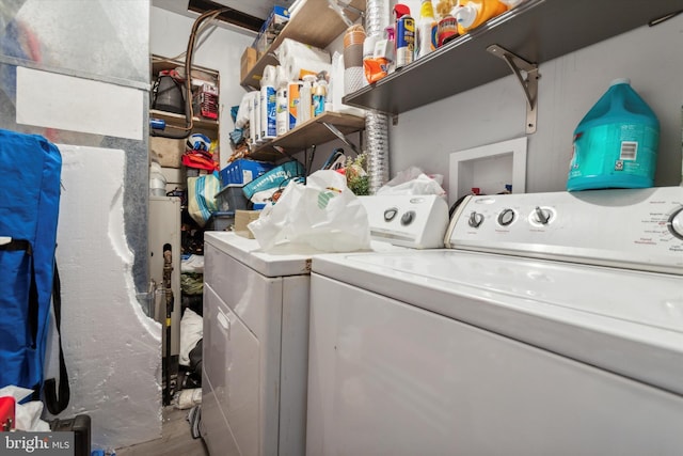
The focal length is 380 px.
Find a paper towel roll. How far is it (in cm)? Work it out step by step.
Pixel: (300, 51)
Endpoints: (275, 50), (329, 56)
Size in pixels = √((329 − 275)² + (56 − 50)²) = 54 px
Physical size ≈ 31.7 cm
Depth = focal length × physical size ÷ size in pixels = 380 × 31.7 ÷ 54 = 223.1 cm
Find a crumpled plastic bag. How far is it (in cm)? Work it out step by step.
Pixel: (315, 217)
Endpoints: (249, 223), (366, 213)
Size in pixels = √((366 − 249)² + (223 − 213)²) = 117 px
Physical size ≈ 32.9 cm
Depth = focal length × physical size ÷ size in pixels = 380 × 32.9 ÷ 117 = 106.9 cm
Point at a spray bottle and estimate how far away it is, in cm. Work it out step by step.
Pixel: (305, 99)
Endpoints: (302, 123), (310, 75)
Size in pixels = √((310 − 302)² + (123 − 75)²) = 49 px
Physical size ≈ 26.3 cm
Depth = focal length × physical size ÷ size in pixels = 380 × 26.3 ÷ 49 = 204.0 cm
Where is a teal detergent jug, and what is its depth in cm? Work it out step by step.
Pixel: (615, 142)
Endpoints: (597, 188), (635, 92)
Size in pixels = √((635 − 597)² + (188 − 92)²) = 103 px
Physical size ≈ 25.4 cm
Depth = focal length × physical size ÷ size in pixels = 380 × 25.4 ÷ 103 = 93.7 cm
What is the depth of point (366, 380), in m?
0.781
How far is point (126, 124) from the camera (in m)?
1.744
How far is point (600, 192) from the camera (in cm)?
95.5
